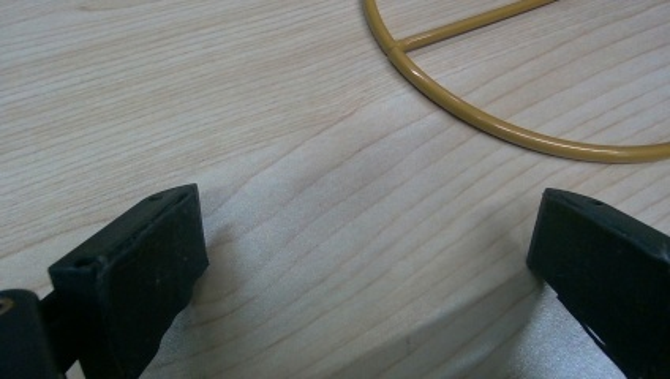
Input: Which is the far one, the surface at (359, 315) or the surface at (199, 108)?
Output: The surface at (199, 108), I'd say.
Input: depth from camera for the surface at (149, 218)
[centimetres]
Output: It's about 6.7 cm away.
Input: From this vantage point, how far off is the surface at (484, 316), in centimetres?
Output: I'd say 9.8 cm.
